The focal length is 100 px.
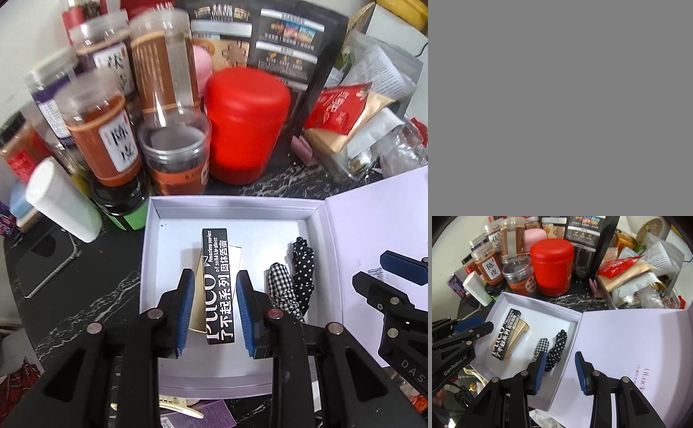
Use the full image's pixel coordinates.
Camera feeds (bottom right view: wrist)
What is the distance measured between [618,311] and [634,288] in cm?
11.4

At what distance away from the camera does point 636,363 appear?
3.83 inches

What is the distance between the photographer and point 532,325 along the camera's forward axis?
0.259 m

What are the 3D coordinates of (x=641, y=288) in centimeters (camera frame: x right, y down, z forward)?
(19.6, -9.5, 17.2)

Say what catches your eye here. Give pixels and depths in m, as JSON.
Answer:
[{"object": "black lip gloss carton", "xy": [507, 334], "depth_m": 0.190}, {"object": "open pale lilac box", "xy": [536, 304], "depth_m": 0.242}, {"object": "red canister", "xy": [552, 266], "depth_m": 0.184}, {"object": "gold carton", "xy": [518, 333], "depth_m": 0.213}, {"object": "checked hair clip", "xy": [541, 348], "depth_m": 0.217}, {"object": "polka-dot hair clip", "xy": [555, 351], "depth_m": 0.215}]

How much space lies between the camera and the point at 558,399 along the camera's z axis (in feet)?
0.472

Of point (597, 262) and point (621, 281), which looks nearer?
point (621, 281)

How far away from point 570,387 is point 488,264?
0.306m

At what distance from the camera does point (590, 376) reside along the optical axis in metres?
0.072

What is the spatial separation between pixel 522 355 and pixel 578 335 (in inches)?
5.80

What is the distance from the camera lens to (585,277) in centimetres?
28.4

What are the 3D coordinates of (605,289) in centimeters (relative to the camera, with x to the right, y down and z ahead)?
(11.9, -10.0, 23.6)

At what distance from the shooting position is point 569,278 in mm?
243

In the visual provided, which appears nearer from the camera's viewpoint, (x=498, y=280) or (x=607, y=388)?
(x=607, y=388)

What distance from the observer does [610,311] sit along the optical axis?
164 mm

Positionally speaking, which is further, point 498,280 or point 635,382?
point 498,280

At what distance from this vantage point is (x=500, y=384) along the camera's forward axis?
0.060 m

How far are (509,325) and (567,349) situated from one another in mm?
142
